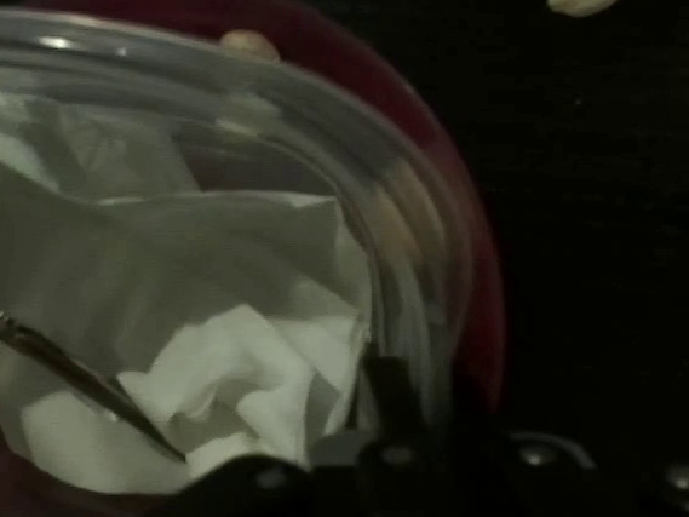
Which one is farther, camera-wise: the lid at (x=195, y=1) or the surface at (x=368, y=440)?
the lid at (x=195, y=1)
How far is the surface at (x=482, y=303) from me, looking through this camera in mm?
229 mm
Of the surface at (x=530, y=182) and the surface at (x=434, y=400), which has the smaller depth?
the surface at (x=434, y=400)
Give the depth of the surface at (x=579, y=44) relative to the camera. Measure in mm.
237 mm
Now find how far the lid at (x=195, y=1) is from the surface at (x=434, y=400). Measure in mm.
122 mm
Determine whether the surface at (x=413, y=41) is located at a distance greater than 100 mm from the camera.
yes
